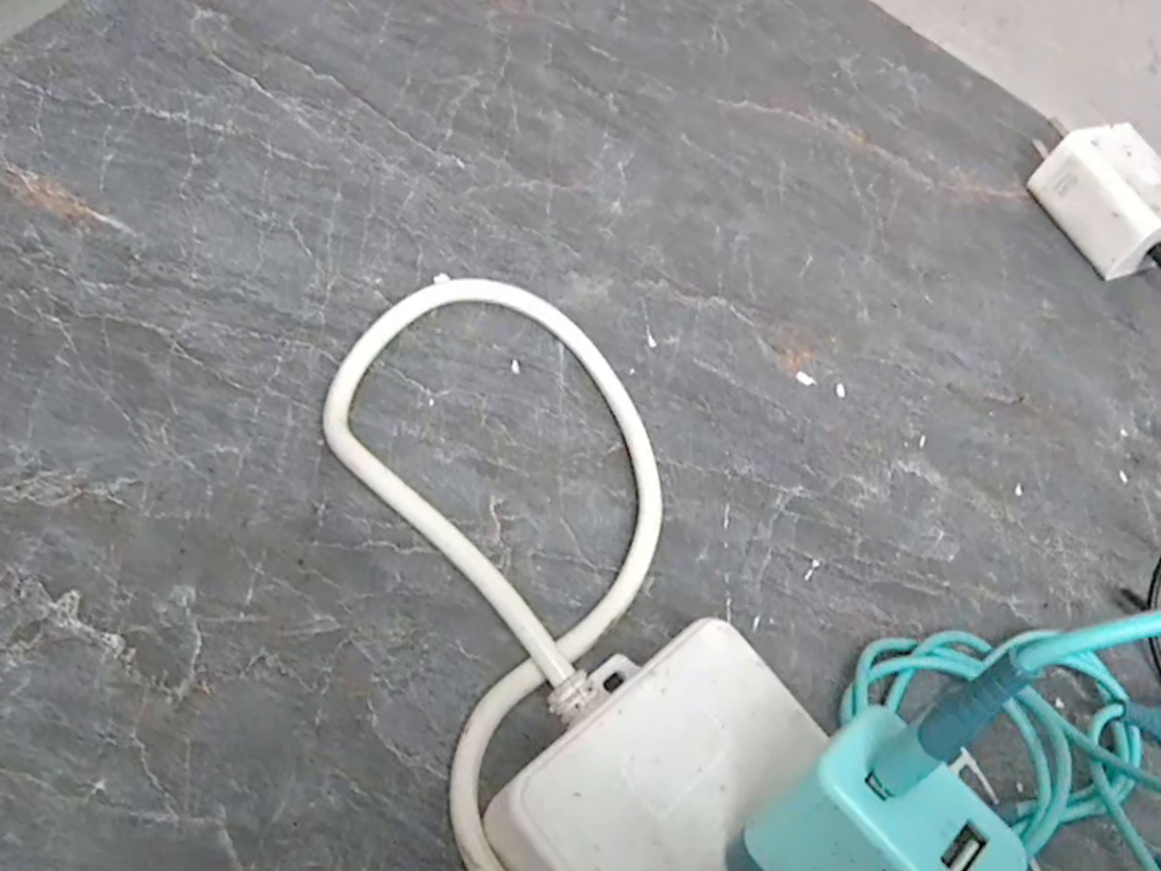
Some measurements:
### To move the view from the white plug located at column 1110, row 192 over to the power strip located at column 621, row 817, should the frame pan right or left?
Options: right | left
left

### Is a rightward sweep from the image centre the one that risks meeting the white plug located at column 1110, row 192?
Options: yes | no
yes

